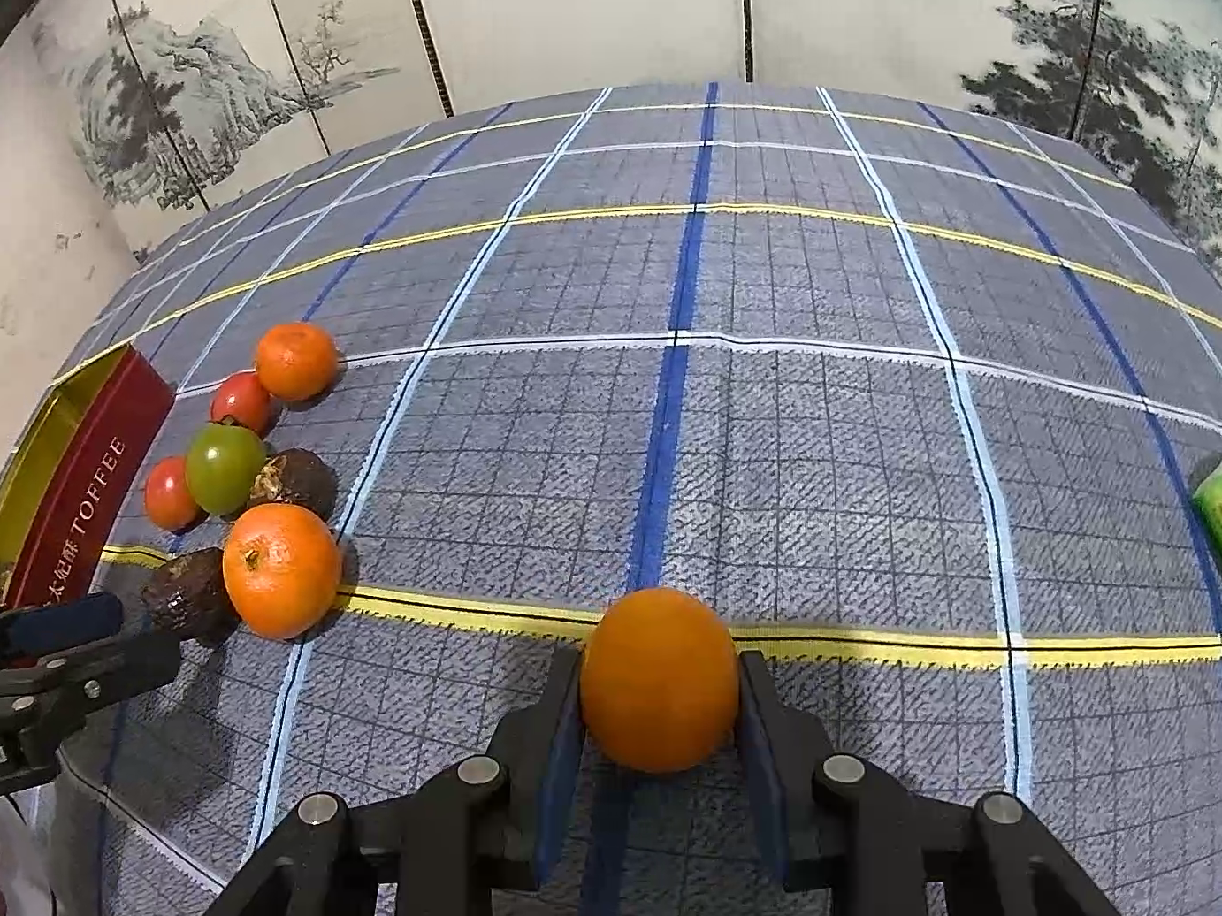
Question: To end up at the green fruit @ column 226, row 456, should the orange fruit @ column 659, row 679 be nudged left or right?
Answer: left

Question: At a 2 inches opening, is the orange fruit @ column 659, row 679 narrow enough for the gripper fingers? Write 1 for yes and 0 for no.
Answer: 1

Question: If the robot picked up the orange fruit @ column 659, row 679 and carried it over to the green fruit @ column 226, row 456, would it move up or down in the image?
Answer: up

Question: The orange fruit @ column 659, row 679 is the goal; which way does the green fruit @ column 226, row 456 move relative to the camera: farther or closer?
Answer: closer

